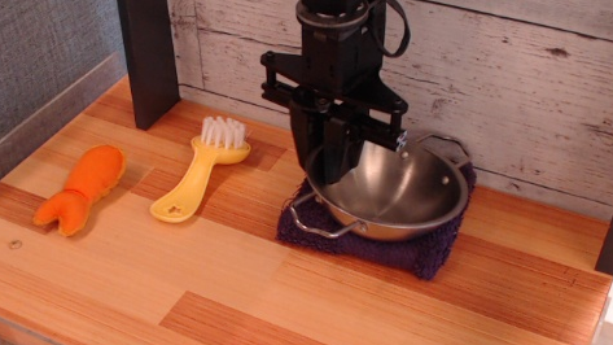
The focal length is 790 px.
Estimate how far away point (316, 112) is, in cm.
47.9
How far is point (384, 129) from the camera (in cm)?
45.8
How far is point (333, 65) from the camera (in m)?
0.440
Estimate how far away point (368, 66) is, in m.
0.464
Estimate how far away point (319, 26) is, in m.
0.419
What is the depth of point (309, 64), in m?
0.450
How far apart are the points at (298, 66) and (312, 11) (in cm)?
5.2
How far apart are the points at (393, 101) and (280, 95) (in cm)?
8.0
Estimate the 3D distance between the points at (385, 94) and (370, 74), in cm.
2.2
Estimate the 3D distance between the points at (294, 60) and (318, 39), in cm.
4.5
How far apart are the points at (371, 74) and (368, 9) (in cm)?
4.1
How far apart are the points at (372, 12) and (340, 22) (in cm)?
3.2
